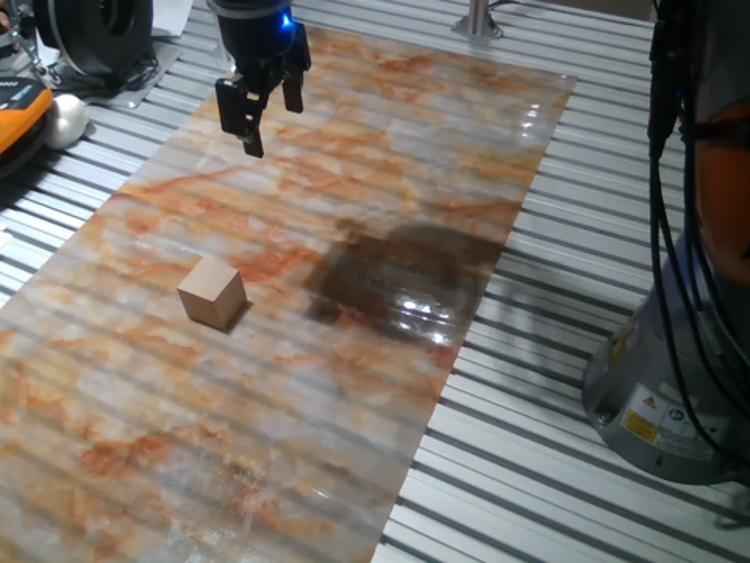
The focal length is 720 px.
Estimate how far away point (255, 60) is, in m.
0.736
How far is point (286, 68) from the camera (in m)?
0.777
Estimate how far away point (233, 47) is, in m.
0.726
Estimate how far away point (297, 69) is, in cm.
80.4
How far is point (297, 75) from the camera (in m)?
0.818
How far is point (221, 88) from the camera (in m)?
0.727
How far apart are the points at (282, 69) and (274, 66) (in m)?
0.018
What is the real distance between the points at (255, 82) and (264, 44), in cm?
4.4
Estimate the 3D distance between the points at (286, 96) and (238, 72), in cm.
11.6
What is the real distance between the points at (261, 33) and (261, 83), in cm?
6.2
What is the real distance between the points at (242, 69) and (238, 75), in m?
0.011
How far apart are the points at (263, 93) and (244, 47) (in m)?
0.054
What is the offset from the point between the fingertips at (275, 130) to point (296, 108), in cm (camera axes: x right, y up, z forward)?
2.1, 3.0, 2.1
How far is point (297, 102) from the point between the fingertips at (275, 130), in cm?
4.5
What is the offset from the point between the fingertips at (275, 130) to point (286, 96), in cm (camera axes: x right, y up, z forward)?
1.1, 4.4, 1.4
